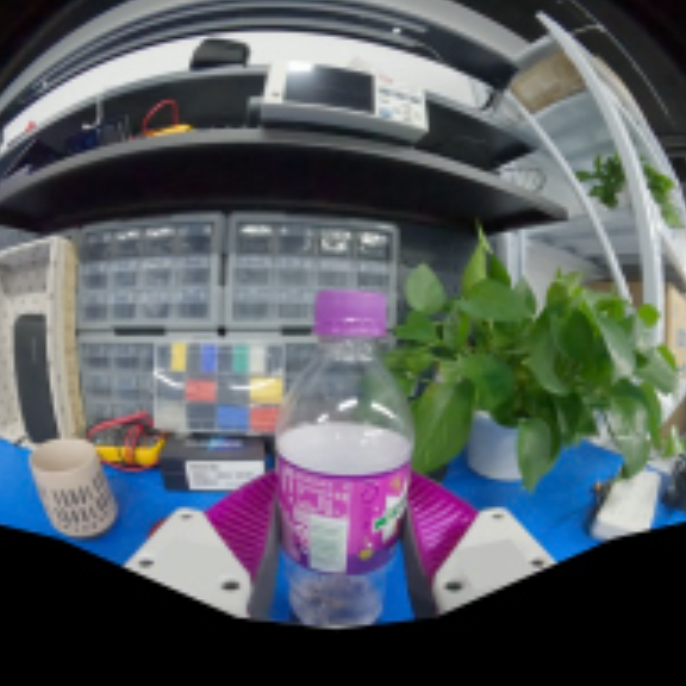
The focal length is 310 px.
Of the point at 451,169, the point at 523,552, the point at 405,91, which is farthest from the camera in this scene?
the point at 451,169

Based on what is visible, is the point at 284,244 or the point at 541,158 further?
the point at 541,158

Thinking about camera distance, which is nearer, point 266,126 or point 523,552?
point 523,552

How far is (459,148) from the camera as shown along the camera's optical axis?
61.2cm

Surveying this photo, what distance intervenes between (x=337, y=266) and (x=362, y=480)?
16.65 inches

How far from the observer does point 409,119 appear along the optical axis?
306 mm

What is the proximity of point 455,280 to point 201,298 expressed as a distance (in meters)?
0.572

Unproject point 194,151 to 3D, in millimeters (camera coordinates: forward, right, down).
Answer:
(305, -185, -241)

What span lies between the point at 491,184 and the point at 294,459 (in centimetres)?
46.0

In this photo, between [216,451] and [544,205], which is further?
[544,205]

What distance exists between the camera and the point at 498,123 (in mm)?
479

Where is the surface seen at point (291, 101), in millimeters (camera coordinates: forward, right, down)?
(269, -56, -271)

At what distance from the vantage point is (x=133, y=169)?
315 millimetres

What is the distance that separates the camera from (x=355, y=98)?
28.6cm

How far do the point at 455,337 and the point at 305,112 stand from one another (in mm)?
318

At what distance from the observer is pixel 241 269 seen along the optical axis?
44.5 centimetres

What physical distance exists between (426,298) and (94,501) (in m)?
0.442

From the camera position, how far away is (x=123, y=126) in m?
0.357

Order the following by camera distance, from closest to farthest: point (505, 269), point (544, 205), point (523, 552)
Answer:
point (523, 552) < point (505, 269) < point (544, 205)

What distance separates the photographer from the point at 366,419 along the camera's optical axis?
0.104m

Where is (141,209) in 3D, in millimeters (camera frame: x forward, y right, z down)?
(500, -414, -278)

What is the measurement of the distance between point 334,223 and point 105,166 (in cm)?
37.2

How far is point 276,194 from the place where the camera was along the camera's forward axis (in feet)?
1.708
